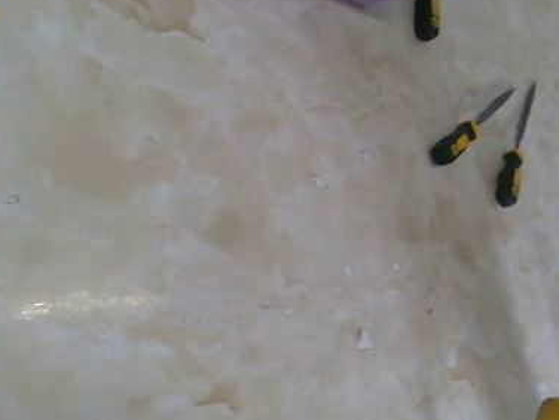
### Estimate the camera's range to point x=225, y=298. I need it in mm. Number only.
286

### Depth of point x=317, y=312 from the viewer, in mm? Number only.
327

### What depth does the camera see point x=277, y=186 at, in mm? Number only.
323

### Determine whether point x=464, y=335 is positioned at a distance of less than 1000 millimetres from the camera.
Yes

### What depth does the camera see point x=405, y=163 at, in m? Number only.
0.41

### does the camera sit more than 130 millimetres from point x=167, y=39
Yes

